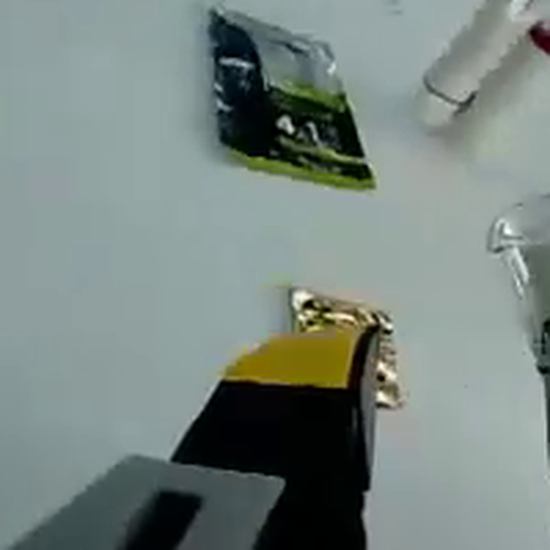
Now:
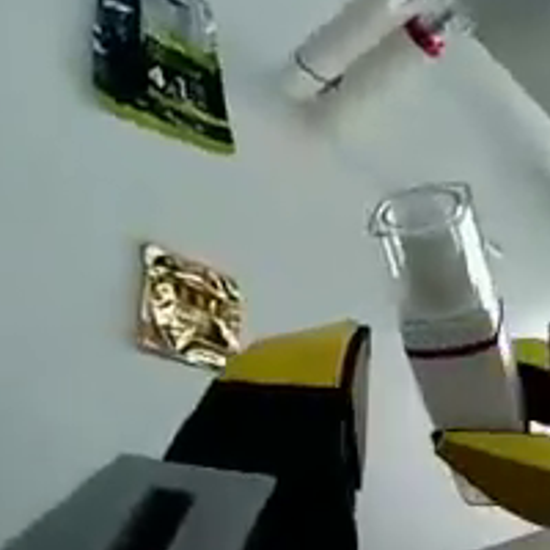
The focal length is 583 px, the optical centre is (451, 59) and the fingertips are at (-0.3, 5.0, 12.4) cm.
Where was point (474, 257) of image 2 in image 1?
out of view
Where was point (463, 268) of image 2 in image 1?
out of view
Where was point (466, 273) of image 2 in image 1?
out of view
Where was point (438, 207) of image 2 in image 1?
out of view
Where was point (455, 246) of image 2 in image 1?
out of view
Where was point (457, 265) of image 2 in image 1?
out of view
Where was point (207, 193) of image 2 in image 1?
[350, 232]
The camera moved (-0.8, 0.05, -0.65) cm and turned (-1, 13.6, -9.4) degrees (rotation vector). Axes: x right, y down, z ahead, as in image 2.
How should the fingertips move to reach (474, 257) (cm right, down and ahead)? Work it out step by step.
In image 1: out of view, so can't triangulate
Estimated depth ≈ 14.7 cm
Right of the camera ≈ 0.6 cm
Down from the camera ≈ 5.2 cm
From the fingertips = (right, down, depth) − fingertips = (0.6, 5.2, 14.7) − (-0.3, 5.0, 12.4) = (0.9, 0.2, 2.3) cm
Between the fingers? no
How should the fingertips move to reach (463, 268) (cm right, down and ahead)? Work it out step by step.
In image 1: out of view, so can't triangulate
Estimated depth ≈ 14.4 cm
Right of the camera ≈ 0.3 cm
Down from the camera ≈ 5.4 cm
From the fingertips = (right, down, depth) − fingertips = (0.3, 5.4, 14.4) − (-0.3, 5.0, 12.4) = (0.6, 0.4, 2.0) cm
Between the fingers? no
